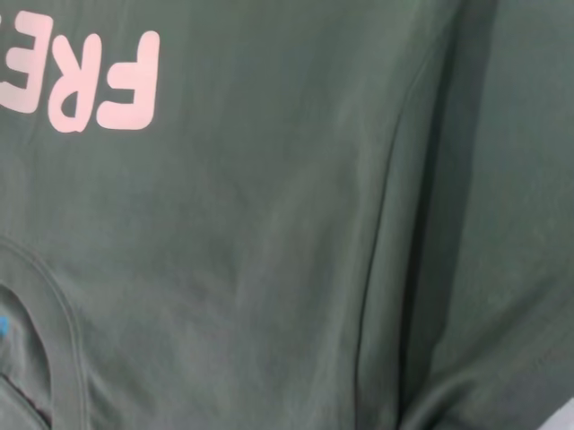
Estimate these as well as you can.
[request] Give the depth of point (447,322) relative to the camera. In centimetres, please. Reply in plain English.
[reply] Roughly 19.7 centimeters from the viewpoint.
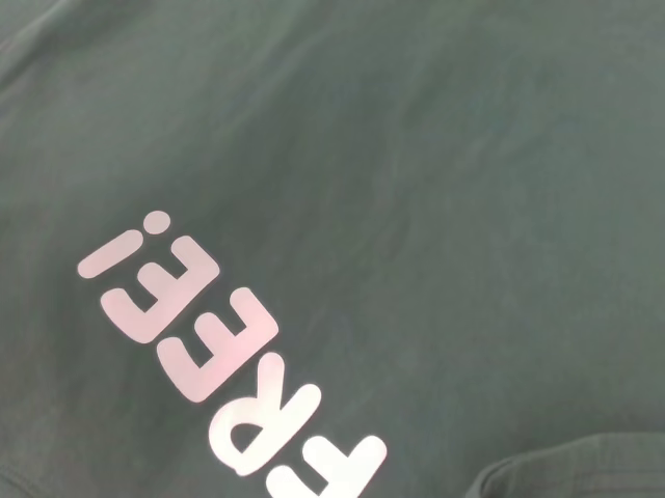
[request] Give the depth of point (435,119) relative to the camera. In centimetres, please. Reply in plain English.
[reply] Roughly 34.6 centimeters from the viewpoint.
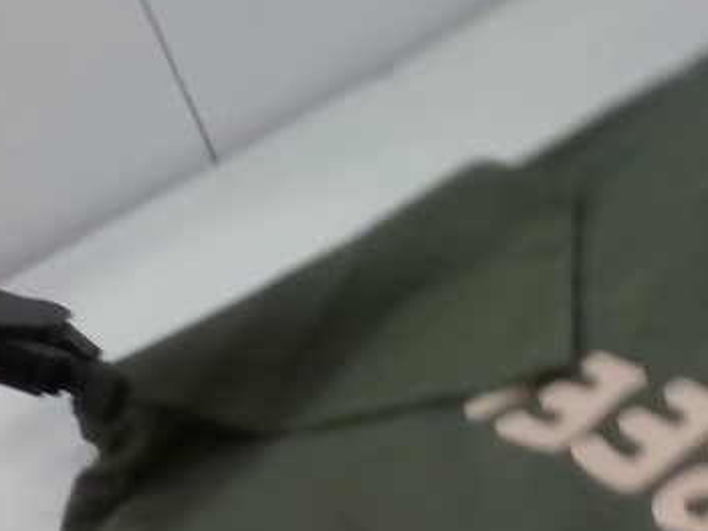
[request] Give the depth of point (420,29) relative to the camera. In centimetres, please. Reply in plain English.
[reply] Roughly 105.9 centimeters from the viewpoint.
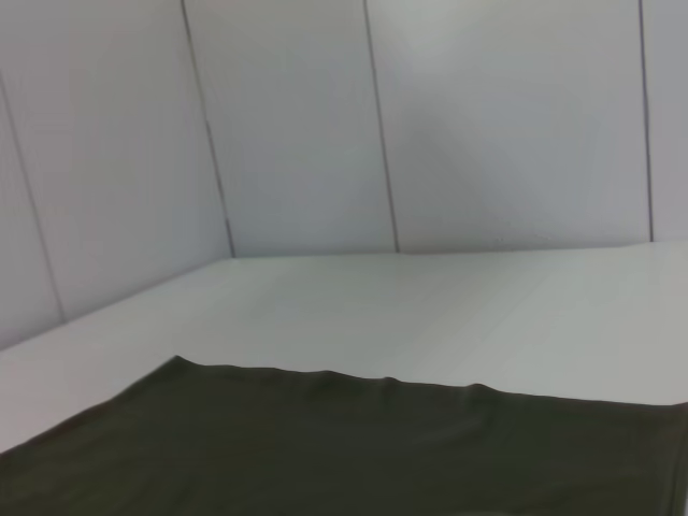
[request] Give the depth of point (306,301) relative to the camera. In centimetres, please. Reply in plain English.
[reply] Roughly 91.3 centimeters from the viewpoint.
